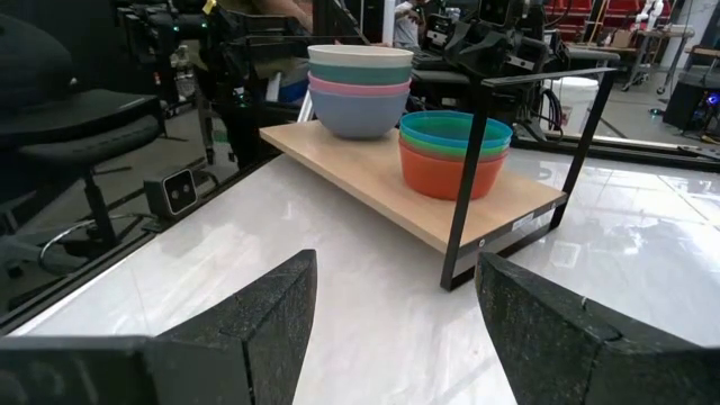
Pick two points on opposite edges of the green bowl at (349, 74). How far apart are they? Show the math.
Actual span ≈ 13.7 cm
Opposite edges: (310, 72), (409, 76)
Span in pixels = sqrt((409 - 310)^2 + (76 - 72)^2) = 99 px
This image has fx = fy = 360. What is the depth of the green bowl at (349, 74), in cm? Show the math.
Depth = focal length * actual span / span in pixels = 360 * 13.7 / 99 = 49.8 cm
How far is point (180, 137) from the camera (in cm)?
336.7
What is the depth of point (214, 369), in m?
0.048
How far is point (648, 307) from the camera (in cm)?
32.7
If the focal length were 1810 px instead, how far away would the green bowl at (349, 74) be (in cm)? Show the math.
Depth = focal length * actual span / span in pixels = 1810 * 13.7 / 99 = 250.5 cm
